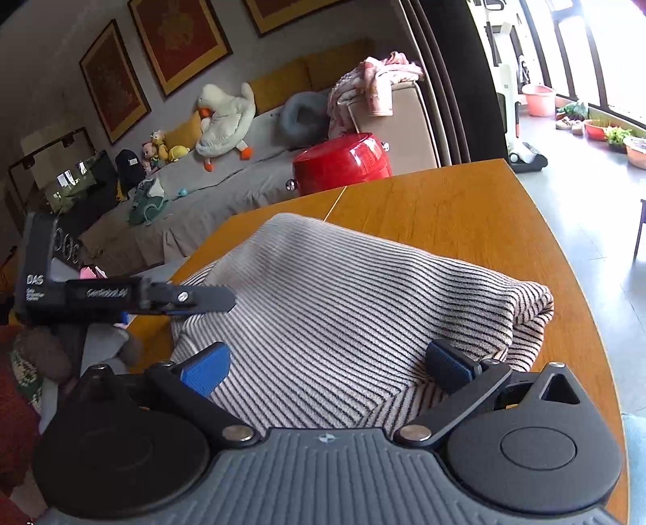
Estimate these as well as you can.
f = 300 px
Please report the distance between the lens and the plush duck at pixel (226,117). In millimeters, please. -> Somewhere near 1618 mm.
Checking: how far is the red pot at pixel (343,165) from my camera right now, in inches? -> Roughly 26.6 in.
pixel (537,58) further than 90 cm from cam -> Yes
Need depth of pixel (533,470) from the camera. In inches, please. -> Around 1.5 in.
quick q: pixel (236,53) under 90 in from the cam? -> Yes
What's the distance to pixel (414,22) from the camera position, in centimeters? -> That's 75.7 cm.
